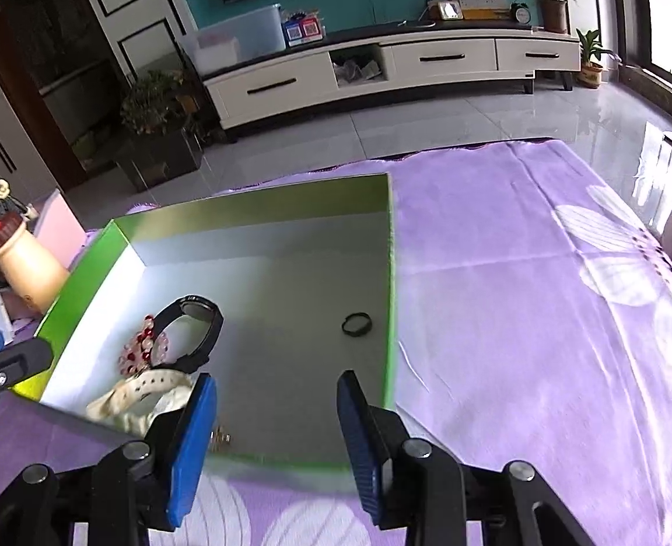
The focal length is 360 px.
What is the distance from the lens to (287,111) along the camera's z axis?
1604 millimetres

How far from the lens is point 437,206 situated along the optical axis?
0.338m

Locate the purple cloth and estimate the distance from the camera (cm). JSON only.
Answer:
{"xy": [546, 354], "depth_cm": 21.0}

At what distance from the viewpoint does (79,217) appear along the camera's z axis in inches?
64.55

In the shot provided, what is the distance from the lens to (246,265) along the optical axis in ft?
1.065

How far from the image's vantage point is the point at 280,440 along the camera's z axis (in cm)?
20.3

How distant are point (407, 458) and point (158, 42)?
2.133 meters

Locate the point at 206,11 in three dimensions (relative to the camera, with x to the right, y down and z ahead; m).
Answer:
(-0.605, -1.391, 1.426)

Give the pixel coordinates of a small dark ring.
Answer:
(357, 325)

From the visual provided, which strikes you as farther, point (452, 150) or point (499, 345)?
point (452, 150)

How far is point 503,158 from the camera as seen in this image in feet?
1.243

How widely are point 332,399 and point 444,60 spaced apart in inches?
68.85

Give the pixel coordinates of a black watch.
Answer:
(194, 331)

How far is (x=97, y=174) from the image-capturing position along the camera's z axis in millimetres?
2087

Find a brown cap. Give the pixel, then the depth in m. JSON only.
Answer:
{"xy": [3, 233], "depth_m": 0.250}

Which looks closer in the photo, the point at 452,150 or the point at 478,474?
the point at 478,474

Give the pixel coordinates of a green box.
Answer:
(386, 284)

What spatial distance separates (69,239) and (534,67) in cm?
207.6

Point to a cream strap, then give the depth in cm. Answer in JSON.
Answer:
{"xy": [137, 392], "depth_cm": 21.0}

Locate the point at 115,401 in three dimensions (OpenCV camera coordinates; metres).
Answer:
(-0.139, 0.083, 0.188)

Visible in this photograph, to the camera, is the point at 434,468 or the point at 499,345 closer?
the point at 434,468

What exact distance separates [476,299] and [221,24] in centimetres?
161.5

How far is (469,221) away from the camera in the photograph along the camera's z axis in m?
0.315
